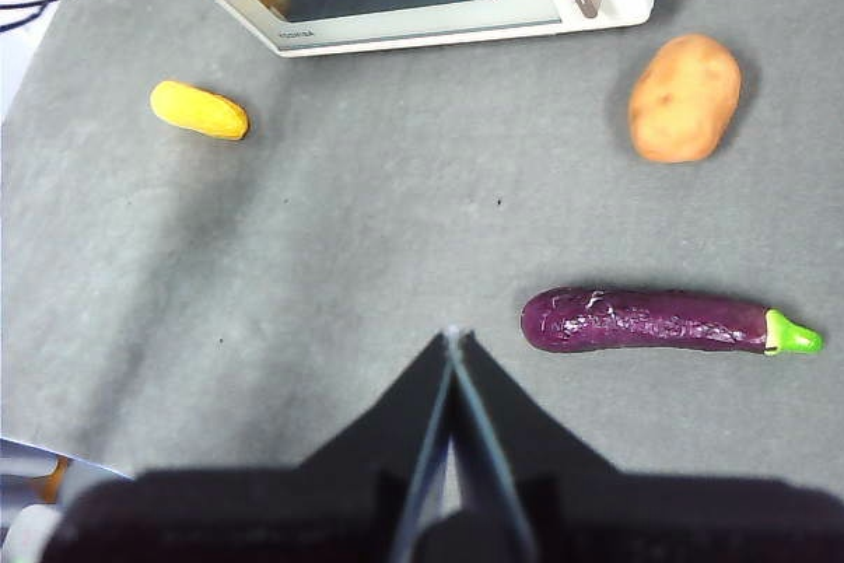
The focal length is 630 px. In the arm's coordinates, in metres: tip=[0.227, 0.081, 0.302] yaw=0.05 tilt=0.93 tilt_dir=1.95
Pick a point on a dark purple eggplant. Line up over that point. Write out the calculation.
Dark purple eggplant: at (564, 318)
Going straight down, the gripper lands at: (655, 488)
Error right in the image ≈ -0.034 m
Error up in the image ≈ 0.095 m
Image right, in the arm's axes = (cos(yaw), sin(yaw)) = (cos(0.05), sin(0.05)) = (0.999, 0.050)
Image up, in the arm's axes = (-sin(yaw), cos(yaw)) = (-0.050, 0.999)
Move = error right * image right + error up * image up = -0.034 * (0.999, 0.050) + 0.095 * (-0.050, 0.999) = (-0.039, 0.093) m
Target = tip + move = (0.227, 0.081) + (-0.039, 0.093) = (0.188, 0.174) m
Distance to move = sqrt((-0.039)^2 + 0.093^2) = 0.101 m
Already lined up (within 0.02 m)? 0.101 >= 0.02, so no
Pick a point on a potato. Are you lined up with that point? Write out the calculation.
Potato: at (686, 94)
Going straight down, the gripper lands at: (655, 488)
Error right in the image ≈ 0.060 m
Error up in the image ≈ 0.222 m
Image right, in the arm's axes = (cos(yaw), sin(yaw)) = (cos(0.05), sin(0.05)) = (0.999, 0.050)
Image up, in the arm's axes = (-sin(yaw), cos(yaw)) = (-0.050, 0.999)
Move = error right * image right + error up * image up = 0.060 * (0.999, 0.050) + 0.222 * (-0.050, 0.999) = (0.049, 0.225) m
Target = tip + move = (0.227, 0.081) + (0.049, 0.225) = (0.276, 0.306) m
Distance to move = sqrt(0.049^2 + 0.225^2) = 0.230 m
Lined up (within 0.02 m)? 0.230 >= 0.02, so no
